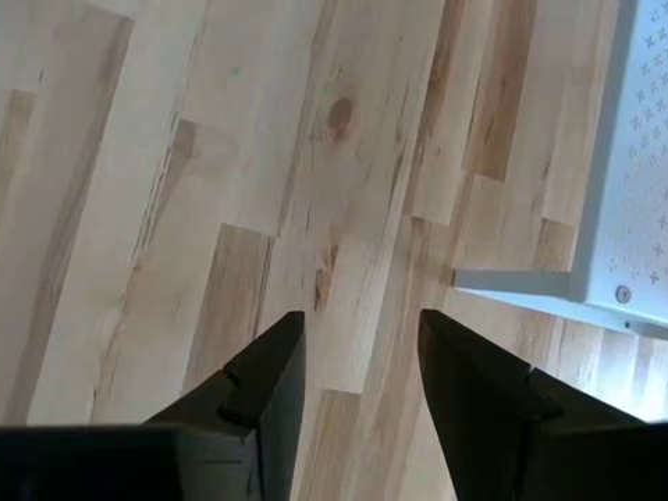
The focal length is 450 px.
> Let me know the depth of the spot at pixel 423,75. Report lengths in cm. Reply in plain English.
In camera coordinates, the spot at pixel 423,75 has a depth of 36.9 centimetres.
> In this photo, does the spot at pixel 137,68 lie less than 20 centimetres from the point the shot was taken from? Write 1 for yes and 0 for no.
0
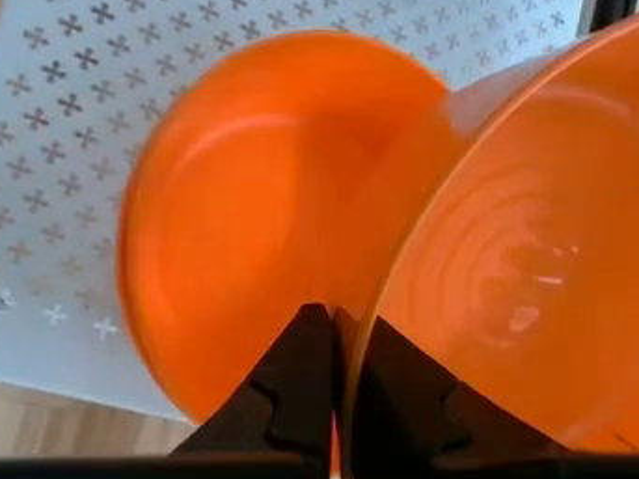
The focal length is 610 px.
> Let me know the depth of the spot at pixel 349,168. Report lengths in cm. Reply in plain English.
In camera coordinates, the spot at pixel 349,168 has a depth of 18.2 centimetres.
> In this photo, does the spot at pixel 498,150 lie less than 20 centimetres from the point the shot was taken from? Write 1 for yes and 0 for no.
1
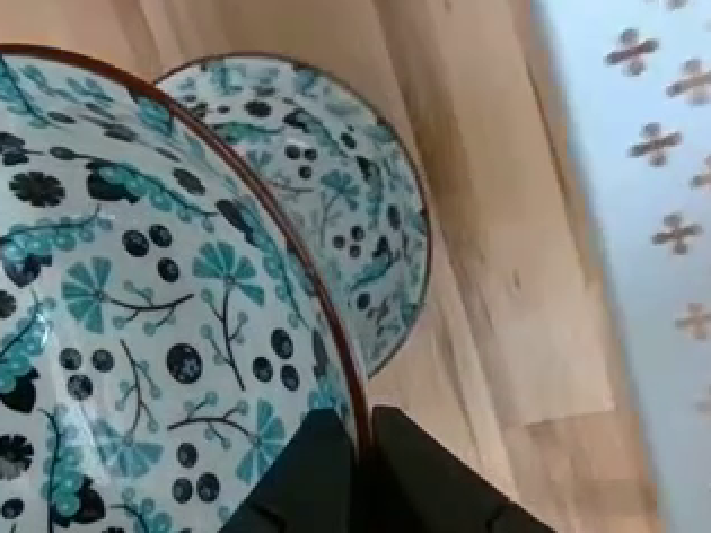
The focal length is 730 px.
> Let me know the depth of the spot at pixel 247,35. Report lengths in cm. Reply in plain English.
In camera coordinates, the spot at pixel 247,35 has a depth of 28.7 centimetres.
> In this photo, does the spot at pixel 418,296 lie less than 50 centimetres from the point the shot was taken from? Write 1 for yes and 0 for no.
1
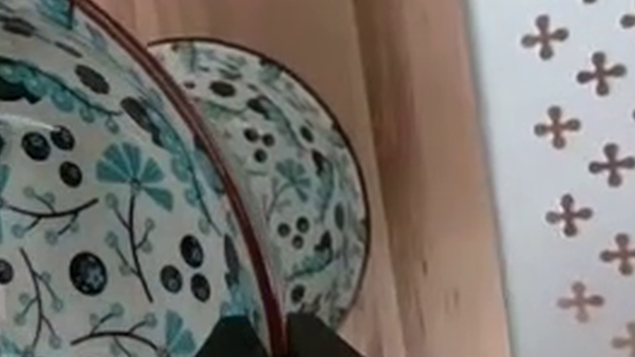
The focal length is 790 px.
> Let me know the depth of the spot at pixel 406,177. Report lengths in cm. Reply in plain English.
In camera coordinates, the spot at pixel 406,177 has a depth of 29.7 centimetres.
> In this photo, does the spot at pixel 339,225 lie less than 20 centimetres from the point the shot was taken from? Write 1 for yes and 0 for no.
0
